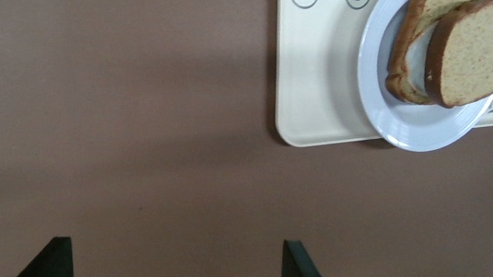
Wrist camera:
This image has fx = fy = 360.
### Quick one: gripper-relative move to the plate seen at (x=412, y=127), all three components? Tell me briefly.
10.7in to the right, 1.4in up and 11.0in forward to reach the plate seen at (x=412, y=127).

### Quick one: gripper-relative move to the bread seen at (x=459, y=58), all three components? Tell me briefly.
11.1in to the right, 4.5in up and 8.7in forward to reach the bread seen at (x=459, y=58).

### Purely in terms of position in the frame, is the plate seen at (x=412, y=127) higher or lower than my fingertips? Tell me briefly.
The plate seen at (x=412, y=127) is higher in the frame.

